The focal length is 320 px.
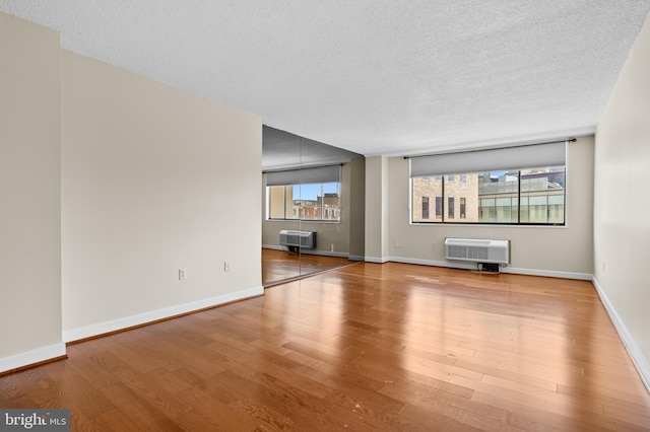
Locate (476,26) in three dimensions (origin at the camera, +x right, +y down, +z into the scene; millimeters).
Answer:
(1089, -1359, 2324)

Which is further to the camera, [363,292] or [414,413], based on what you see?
[363,292]

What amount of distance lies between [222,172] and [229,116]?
724mm

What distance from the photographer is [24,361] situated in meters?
2.31

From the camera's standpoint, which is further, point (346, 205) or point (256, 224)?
point (346, 205)

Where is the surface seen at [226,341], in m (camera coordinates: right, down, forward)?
(-0.86, 1.10, 2.84)

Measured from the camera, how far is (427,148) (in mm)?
6598

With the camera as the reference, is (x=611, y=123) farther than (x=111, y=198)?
Yes

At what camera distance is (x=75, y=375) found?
7.28 feet

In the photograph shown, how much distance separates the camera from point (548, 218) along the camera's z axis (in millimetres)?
5715

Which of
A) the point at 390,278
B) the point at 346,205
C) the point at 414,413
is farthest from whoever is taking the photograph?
the point at 346,205

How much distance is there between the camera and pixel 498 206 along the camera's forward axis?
6211 millimetres

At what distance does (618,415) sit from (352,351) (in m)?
1.63

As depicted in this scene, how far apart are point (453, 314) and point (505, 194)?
3590mm

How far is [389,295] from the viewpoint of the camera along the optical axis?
4.43 metres

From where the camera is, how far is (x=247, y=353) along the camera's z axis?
2588 mm

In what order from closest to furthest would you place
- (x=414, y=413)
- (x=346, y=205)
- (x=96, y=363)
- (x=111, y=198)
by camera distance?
(x=414, y=413), (x=96, y=363), (x=111, y=198), (x=346, y=205)

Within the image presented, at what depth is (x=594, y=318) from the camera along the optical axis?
343 centimetres

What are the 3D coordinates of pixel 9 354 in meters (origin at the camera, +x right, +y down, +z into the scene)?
(-2.20, 0.97, 2.26)

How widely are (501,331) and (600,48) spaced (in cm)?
257

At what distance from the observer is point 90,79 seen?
2869mm

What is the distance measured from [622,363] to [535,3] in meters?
2.63

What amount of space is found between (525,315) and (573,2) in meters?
2.96
